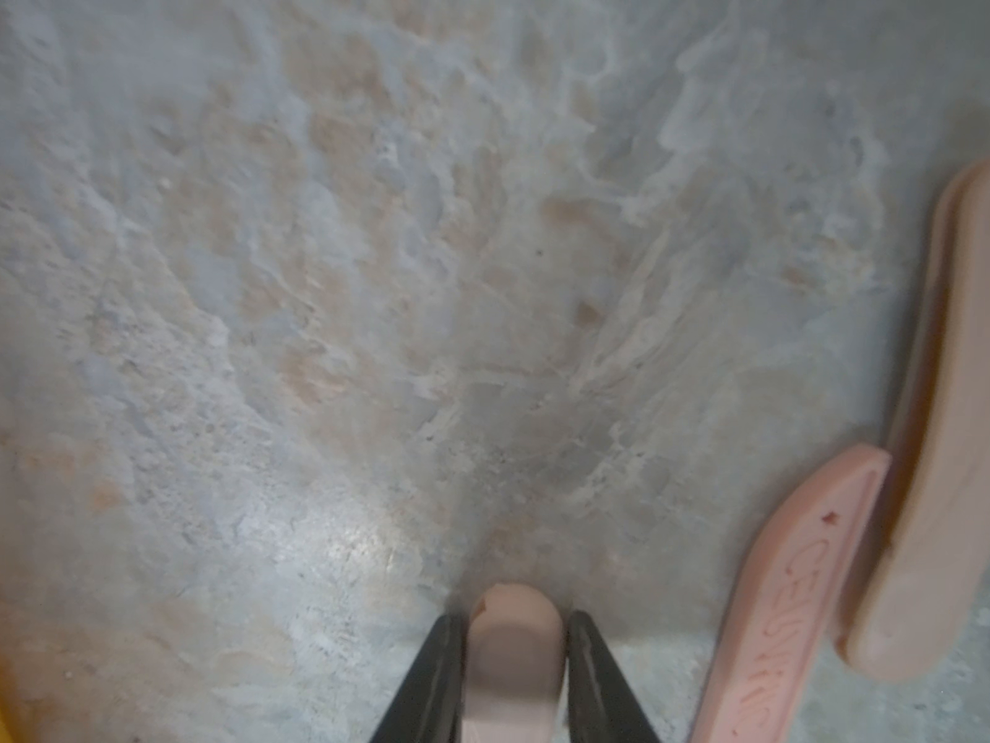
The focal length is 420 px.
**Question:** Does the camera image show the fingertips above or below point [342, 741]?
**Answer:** The fingertips appear above point [342, 741] in the camera image.

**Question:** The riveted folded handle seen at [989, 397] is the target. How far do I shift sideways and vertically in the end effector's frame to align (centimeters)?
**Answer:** The gripper should go 8.6cm right and 5.3cm up.

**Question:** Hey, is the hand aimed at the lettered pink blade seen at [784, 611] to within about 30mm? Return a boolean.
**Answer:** False

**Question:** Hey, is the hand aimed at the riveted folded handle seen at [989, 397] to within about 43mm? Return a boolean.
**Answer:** False

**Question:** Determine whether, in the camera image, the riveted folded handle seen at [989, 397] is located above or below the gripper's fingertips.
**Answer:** The riveted folded handle seen at [989, 397] appears above the gripper's fingertips in the camera image.

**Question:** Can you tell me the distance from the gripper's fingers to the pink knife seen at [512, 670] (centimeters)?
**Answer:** Something like 0.9cm.

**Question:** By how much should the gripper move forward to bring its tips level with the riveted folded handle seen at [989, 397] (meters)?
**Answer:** 0.005m.

